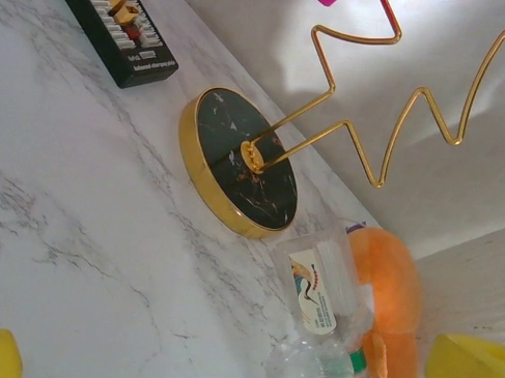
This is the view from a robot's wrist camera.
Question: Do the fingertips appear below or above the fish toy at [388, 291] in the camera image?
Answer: below

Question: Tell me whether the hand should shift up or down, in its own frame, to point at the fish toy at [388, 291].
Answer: down

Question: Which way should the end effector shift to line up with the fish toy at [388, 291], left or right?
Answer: right

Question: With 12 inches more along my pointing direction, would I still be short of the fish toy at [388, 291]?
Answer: no

